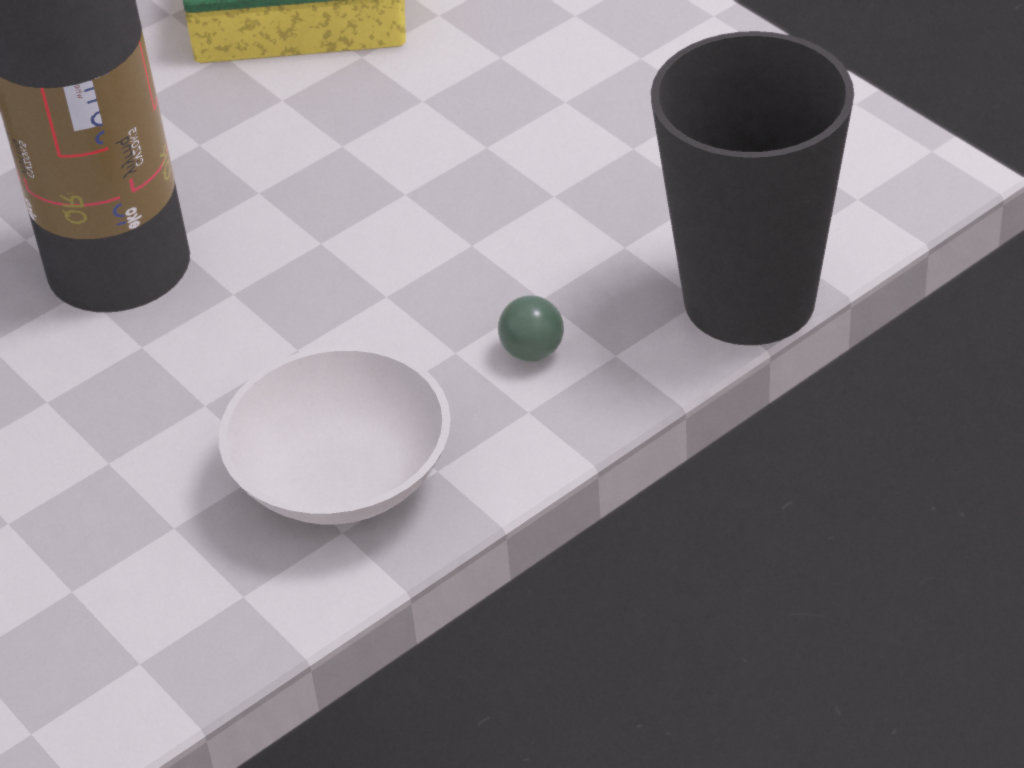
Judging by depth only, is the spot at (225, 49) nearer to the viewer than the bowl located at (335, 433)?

no

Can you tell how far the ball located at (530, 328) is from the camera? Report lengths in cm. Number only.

89.7

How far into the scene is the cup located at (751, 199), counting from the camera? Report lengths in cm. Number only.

84.9

